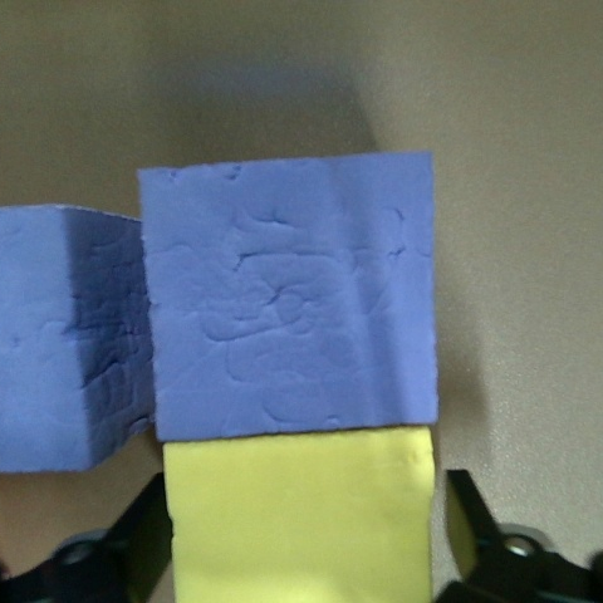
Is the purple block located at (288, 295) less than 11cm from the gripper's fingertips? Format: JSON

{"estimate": true}

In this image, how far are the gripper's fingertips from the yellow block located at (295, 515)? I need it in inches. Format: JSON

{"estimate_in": 2.4}

